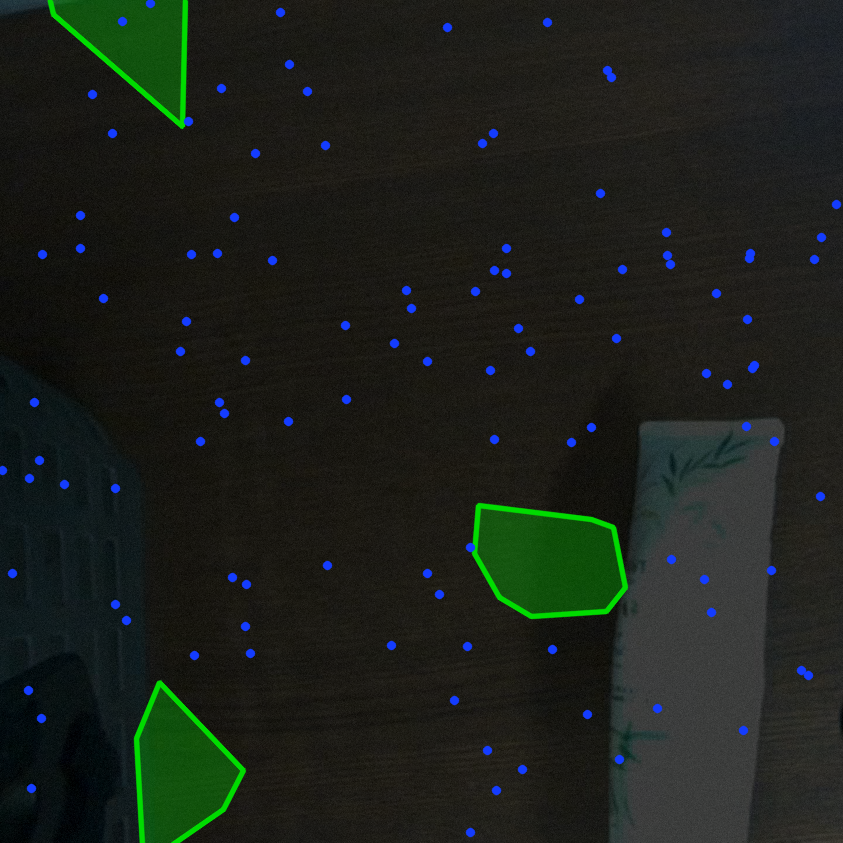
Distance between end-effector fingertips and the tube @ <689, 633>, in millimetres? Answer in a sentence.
The separation between the fingertips and the tube @ <689, 633> measures 224 millimetres.

